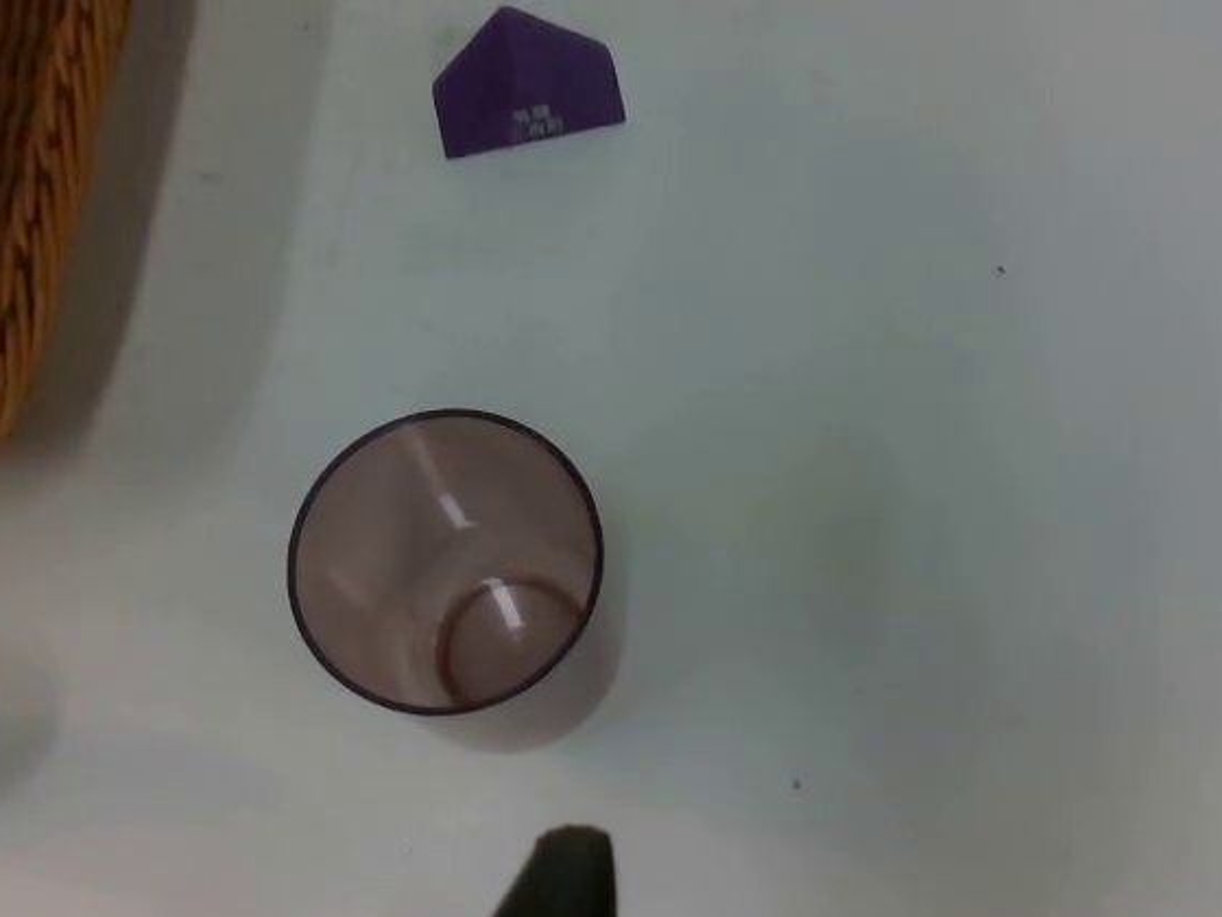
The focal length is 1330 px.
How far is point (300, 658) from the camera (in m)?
0.389
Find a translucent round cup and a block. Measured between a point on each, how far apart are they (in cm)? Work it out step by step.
Translucent round cup: pixel (446, 560), depth ≈ 37.9 cm
Block: pixel (533, 90), depth ≈ 41.8 cm
Difference across the image ≈ 14.8 cm
Depth difference = 41.8 − 37.9 = 3.9 cm
Distance = √(difference across the image² + depth difference²) = √(14.8² + 3.9²) = 15.3 cm
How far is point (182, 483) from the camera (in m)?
0.406
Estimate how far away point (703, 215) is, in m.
0.427
